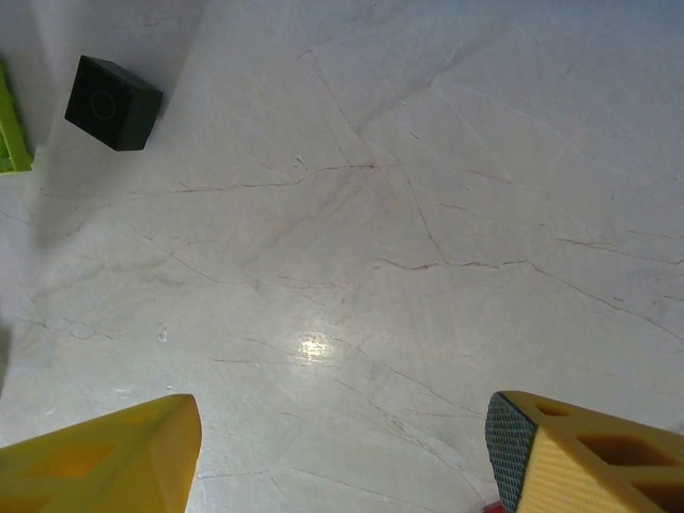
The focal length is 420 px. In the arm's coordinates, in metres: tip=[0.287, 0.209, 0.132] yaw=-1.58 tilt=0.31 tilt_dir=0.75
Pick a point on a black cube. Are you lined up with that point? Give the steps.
Black cube: at (112, 102)
Where the gripper would land: (394, 273)
Gap right in the picture ≈ -0.129 m
Gap up in the picture ≈ 0.083 m
Picture right, in the arm's axes = (cos(yaw), sin(yaw)) = (cos(-1.58), sin(-1.58)) = (-0.009, -1.000)
Picture up, in the arm's axes = (-sin(yaw), cos(yaw)) = (1.000, -0.009)
Move = gap right × picture right + gap up × picture up = -0.129 × (-0.009, -1.000) + 0.083 × (1.000, -0.009) = (0.084, 0.128) m
New position = tip + move = (0.287, 0.209) + (0.084, 0.128) = (0.371, 0.337) m
Length of the move = √(0.084² + 0.128²) = 0.153 m
Lined up (within 0.02 m)? 0.153 ≥ 0.02, so no
